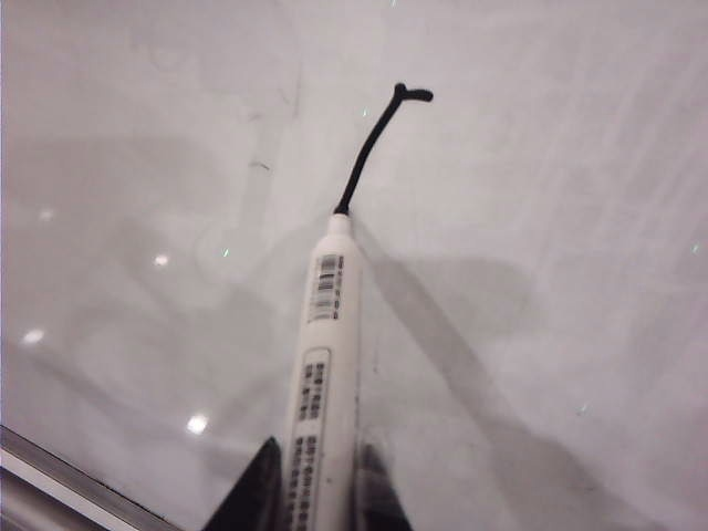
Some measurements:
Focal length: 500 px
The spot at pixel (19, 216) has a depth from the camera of 21.7 cm.
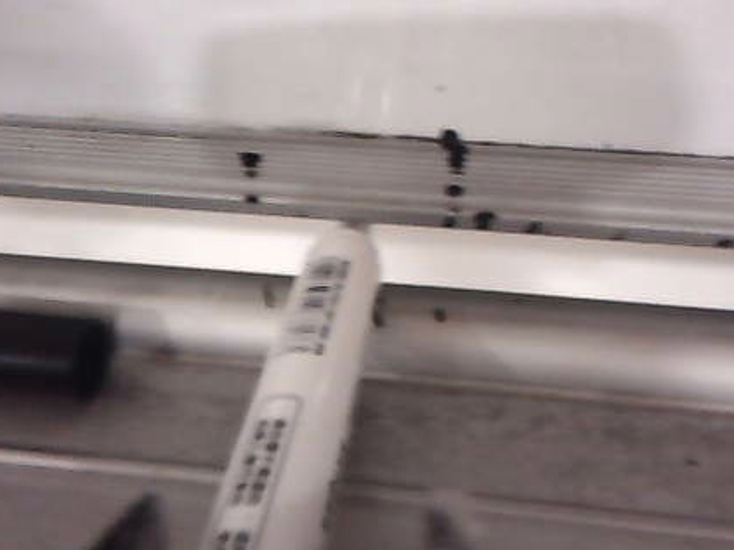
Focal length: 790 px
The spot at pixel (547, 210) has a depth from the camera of 13.9 cm.
